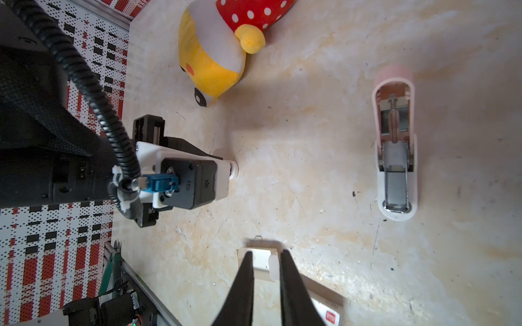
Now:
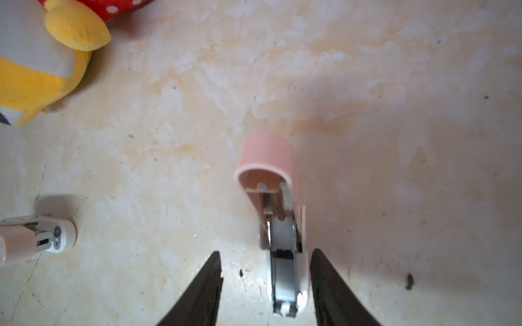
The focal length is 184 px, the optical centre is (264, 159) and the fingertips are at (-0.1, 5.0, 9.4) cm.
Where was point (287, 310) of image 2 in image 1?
[399, 209]
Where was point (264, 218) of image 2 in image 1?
[381, 140]
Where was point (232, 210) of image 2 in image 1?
[346, 149]
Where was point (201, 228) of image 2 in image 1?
[320, 163]
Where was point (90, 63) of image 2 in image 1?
[245, 64]
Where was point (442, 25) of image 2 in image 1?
out of view
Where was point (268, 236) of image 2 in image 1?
[383, 155]
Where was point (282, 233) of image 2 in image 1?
[395, 152]
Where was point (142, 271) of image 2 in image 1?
[276, 195]
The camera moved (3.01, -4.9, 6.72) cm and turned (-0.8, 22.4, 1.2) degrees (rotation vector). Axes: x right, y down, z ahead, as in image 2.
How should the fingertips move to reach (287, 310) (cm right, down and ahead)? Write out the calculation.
Match in image 1: (399, 209)
Lens distortion: small
With the camera's turn undone = (399, 209) rotated by (0.8, -22.4, -1.2) degrees = (310, 196)
Parallax in y = 196 - 310 = -114 px
Pixels from centre = 196 - 159 = 37 px
Depth = (focal length * move down - pixels from centre * move ahead) / parallax = (184 * (-4.9) - 37 * 6.72) / (-114) = (-901.6 - 248.64) / (-114) = -1150.24 / (-114) = 10.1 cm
Right of the camera ≈ 1.3 cm
Down from the camera ≈ 7.8 cm
From the fingertips = (right, down, depth) - fingertips = (1.3, 7.8, 10.1) - (-0.1, 5.0, 9.4) = (1.4, 2.8, 0.7) cm
Between the fingers? no
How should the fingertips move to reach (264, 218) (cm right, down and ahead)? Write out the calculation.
Match in image 1: (381, 140)
Lens distortion: small
With the camera's turn undone = (381, 140) rotated by (0.8, -22.4, -1.2) degrees = (296, 139)
Parallax in y = 139 - 218 = -79 px
Pixels from centre = 139 - 159 = -20 px
Depth = (focal length * move down - pixels from centre * move ahead) / parallax = (184 * (-4.9) - (-20) * 6.72) / (-79) = (-901.6 - (-134.4)) / (-79) = -767.2 / (-79) = 9.7 cm
Right of the camera = (x - centre x) * depth / focal length = (264 - 264) * 9.7 / 184 = 0.0 cm
Down from the camera = (y - centre y) * depth / focal length = (218 - 159) * 9.7 / 184 = 3.1 cm
From the fingertips = (right, down, depth) - fingertips = (0.0, 3.1, 9.7) - (-0.1, 5.0, 9.4) = (0.1, -1.9, 0.3) cm
Between the fingers? maybe
